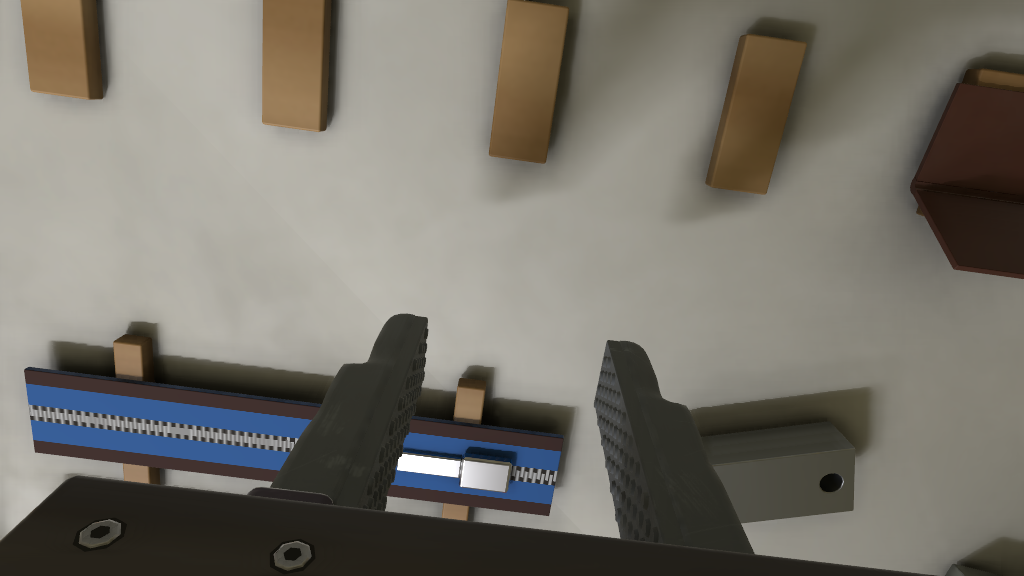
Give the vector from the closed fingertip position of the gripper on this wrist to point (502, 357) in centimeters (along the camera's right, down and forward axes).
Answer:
(-0.4, 0.5, 5.3)

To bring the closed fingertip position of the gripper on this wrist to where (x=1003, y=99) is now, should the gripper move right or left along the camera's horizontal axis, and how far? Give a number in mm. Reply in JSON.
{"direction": "right", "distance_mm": 144}

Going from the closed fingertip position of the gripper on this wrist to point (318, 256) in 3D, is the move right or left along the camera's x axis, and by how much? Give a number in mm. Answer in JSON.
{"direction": "left", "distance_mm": 66}

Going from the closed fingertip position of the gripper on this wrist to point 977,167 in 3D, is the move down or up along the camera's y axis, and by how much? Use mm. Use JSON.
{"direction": "up", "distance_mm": 56}

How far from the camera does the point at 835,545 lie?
239mm

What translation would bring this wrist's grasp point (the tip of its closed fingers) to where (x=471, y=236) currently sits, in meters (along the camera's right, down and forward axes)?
(-0.014, -0.037, 0.039)

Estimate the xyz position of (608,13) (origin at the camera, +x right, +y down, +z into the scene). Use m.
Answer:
(0.029, -0.082, 0.180)

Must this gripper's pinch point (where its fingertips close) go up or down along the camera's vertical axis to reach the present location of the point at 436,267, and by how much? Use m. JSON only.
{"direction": "up", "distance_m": 0.026}

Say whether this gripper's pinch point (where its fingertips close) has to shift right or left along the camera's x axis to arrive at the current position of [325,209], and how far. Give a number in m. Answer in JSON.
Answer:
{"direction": "left", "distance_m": 0.062}

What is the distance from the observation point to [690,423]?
0.125 metres

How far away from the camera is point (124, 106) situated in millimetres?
190

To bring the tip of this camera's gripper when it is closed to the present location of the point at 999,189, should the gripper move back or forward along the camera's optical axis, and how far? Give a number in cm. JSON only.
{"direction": "forward", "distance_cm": 2.3}

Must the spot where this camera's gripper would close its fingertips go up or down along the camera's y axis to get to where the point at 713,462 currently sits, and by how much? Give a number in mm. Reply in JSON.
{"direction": "down", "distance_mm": 41}

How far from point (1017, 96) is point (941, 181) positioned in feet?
0.098

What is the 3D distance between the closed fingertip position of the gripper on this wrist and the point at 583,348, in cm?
5.7

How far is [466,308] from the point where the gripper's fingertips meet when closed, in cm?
5.1

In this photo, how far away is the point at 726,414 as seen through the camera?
221mm

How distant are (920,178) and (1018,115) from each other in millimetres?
31

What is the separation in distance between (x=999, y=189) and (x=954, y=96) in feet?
0.110

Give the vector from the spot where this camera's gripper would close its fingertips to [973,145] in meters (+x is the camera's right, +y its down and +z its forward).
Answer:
(0.138, -0.062, 0.019)
